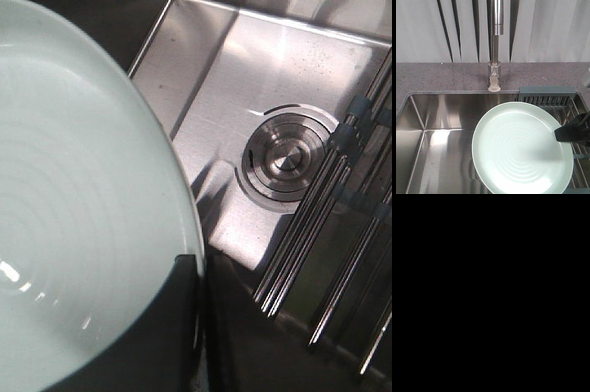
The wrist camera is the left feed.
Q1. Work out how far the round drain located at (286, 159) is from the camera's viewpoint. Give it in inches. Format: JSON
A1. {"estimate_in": 17.9}

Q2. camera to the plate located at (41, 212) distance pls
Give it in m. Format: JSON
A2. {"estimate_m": 0.141}

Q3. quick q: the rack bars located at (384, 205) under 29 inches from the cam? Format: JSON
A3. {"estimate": true}

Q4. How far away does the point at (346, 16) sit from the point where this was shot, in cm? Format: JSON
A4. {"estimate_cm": 44.9}

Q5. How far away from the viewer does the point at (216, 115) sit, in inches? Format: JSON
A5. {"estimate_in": 19.9}

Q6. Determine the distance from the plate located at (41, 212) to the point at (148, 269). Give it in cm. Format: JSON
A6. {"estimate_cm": 4.4}

